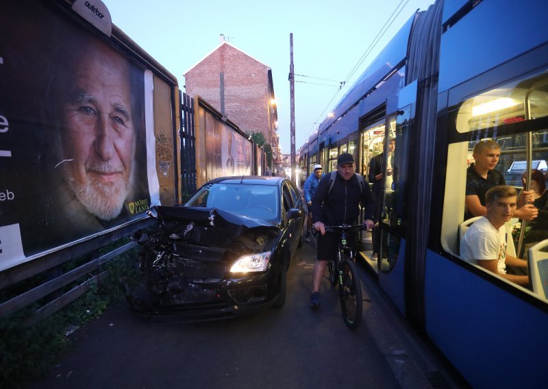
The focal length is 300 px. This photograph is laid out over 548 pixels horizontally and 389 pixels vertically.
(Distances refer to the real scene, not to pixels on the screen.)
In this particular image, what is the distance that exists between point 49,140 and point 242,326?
3060mm

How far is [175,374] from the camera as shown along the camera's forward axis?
2584 mm

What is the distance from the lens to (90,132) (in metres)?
4.13

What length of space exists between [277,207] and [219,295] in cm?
170

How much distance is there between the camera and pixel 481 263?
2.15 meters

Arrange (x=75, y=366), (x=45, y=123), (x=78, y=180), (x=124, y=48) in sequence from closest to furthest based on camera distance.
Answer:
(x=75, y=366) < (x=45, y=123) < (x=78, y=180) < (x=124, y=48)

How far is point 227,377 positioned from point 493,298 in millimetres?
2132

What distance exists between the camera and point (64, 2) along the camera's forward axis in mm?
3484

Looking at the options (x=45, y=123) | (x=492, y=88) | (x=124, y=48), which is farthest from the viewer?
(x=124, y=48)

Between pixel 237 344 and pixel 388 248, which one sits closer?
pixel 237 344

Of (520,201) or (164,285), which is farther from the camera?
(164,285)

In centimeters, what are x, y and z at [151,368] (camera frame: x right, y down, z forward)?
(-110, 157, 265)

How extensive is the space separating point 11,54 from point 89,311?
2.85 meters

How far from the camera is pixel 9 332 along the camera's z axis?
2484 millimetres

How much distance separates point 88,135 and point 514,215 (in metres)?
4.85

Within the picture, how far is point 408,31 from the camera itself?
3531mm

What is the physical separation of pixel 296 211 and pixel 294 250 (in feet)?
3.23

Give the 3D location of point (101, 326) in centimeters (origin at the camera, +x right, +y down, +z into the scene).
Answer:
(-196, 150, 335)

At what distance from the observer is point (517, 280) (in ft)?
6.24

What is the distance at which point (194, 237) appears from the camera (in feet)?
10.8

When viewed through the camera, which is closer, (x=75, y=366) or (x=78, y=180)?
(x=75, y=366)

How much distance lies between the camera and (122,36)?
4781mm

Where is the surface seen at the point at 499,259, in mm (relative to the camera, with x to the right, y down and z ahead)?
(1677, 488, 2199)
